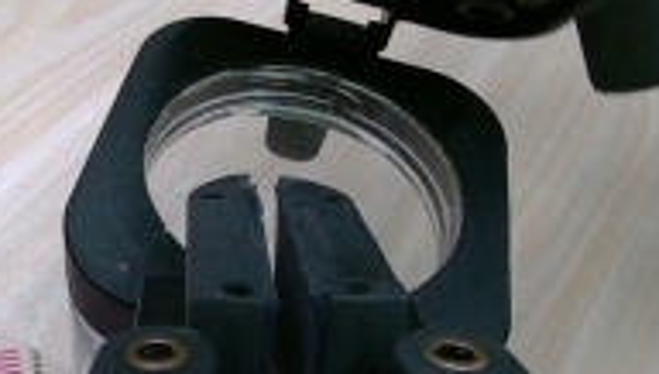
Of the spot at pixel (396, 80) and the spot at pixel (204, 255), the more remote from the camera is the spot at pixel (396, 80).
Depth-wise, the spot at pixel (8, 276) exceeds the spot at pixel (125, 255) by 96 mm.
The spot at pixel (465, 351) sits 78 mm from the camera.
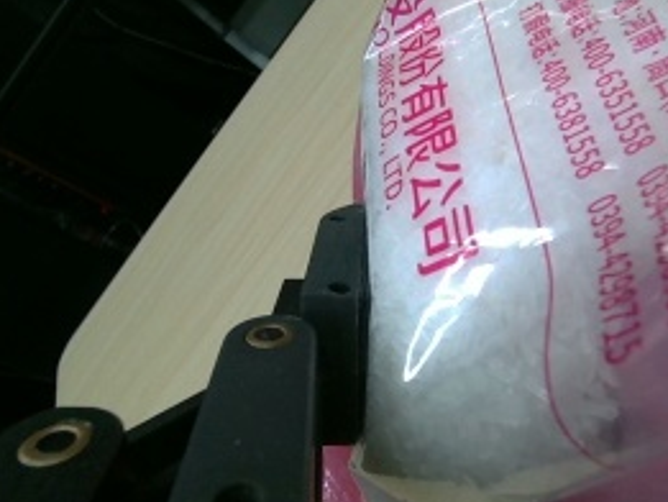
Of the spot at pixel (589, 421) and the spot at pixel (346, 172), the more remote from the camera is the spot at pixel (346, 172).
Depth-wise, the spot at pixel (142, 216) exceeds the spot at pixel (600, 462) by 1891 mm.
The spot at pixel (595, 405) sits 61 mm from the camera.
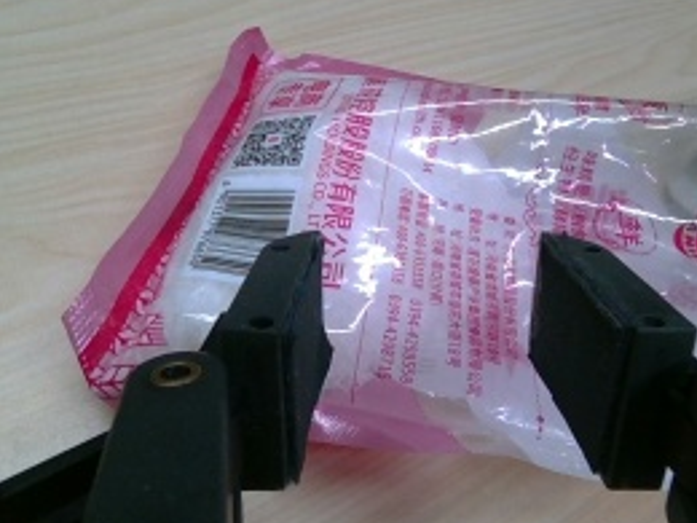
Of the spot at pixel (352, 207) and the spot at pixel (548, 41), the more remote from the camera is the spot at pixel (548, 41).
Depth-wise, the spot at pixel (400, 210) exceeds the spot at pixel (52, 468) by 91 mm.
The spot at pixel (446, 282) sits 150 mm from the camera.
